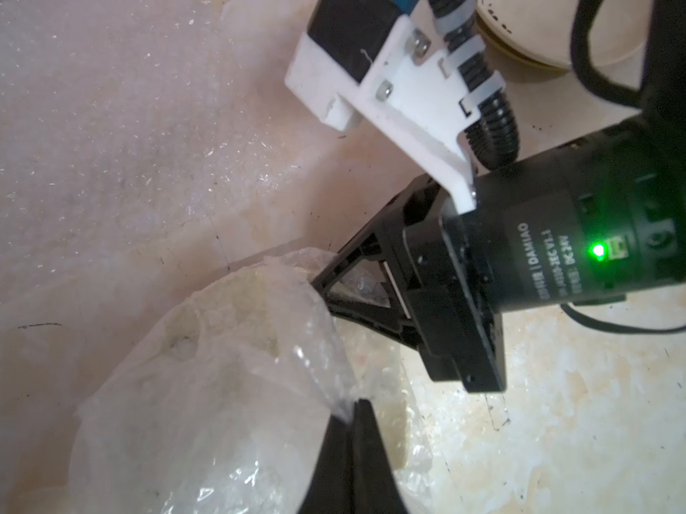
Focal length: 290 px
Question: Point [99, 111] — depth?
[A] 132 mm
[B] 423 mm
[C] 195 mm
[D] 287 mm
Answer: C

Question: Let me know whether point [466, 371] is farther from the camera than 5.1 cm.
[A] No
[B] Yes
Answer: B

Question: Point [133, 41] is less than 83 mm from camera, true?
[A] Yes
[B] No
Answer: B

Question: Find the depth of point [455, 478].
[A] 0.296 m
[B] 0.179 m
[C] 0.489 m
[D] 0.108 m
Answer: B

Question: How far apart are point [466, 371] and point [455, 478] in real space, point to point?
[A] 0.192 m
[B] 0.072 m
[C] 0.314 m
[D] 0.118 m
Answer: D

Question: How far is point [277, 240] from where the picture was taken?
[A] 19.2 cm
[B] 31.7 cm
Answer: A

